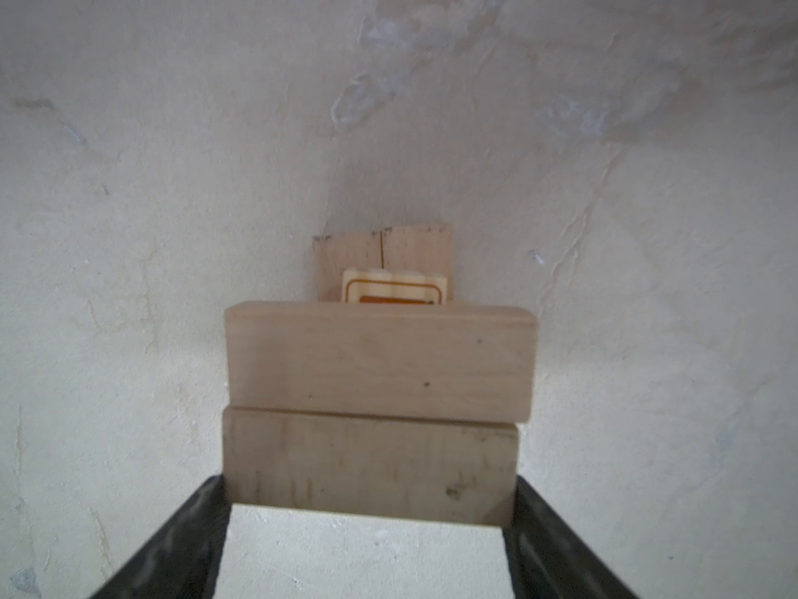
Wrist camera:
> Suppose the picture is drawn on a screen starting at its bottom row. Which shows up first, the pale bar or the printed block seen at (393, 288)?
the pale bar
> Reading the picture as a north-up map, is the printed block seen at (393, 288) further south than the pale bar?
no
